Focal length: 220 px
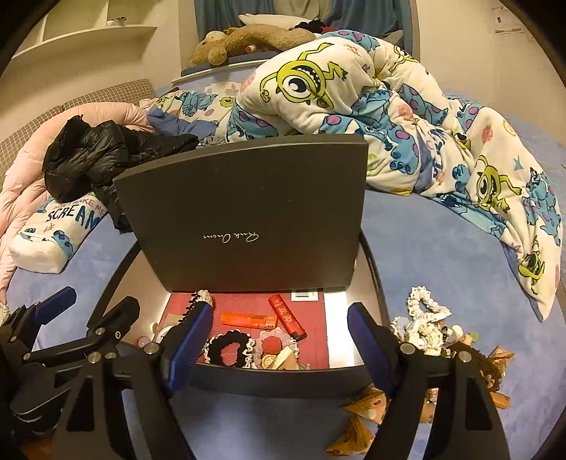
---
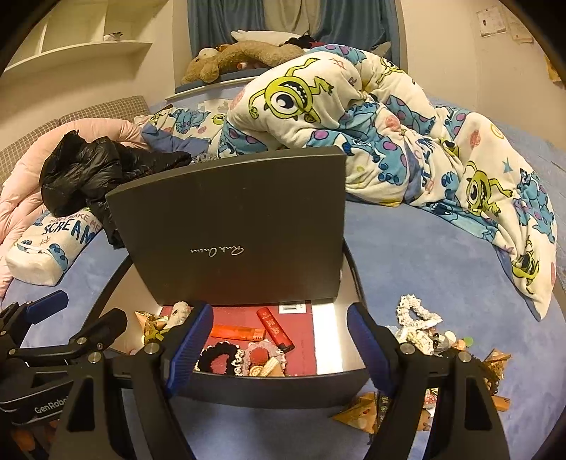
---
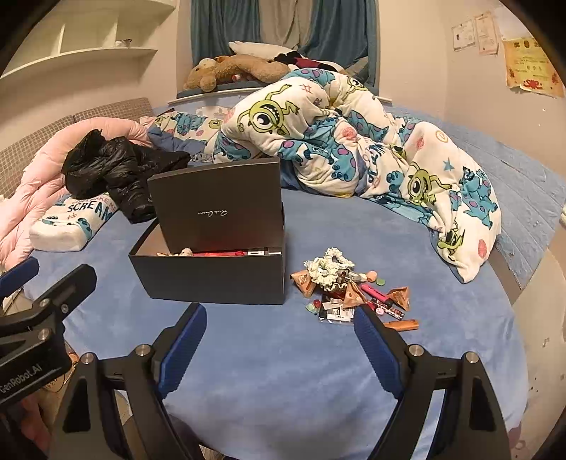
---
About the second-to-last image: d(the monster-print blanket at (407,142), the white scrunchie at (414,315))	51.5 centimeters
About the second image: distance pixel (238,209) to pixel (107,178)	61.3 centimeters
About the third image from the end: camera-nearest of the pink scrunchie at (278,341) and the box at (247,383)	the box
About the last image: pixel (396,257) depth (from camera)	51.1 centimeters
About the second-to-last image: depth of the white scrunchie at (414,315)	28.1 centimeters
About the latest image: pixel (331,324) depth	37.0 centimeters
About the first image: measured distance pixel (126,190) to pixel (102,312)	15.5 centimeters
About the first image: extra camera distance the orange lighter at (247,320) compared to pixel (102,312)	10.0 centimeters
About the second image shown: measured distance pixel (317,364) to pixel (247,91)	65.1 centimeters
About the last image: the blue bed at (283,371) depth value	30.2 centimeters
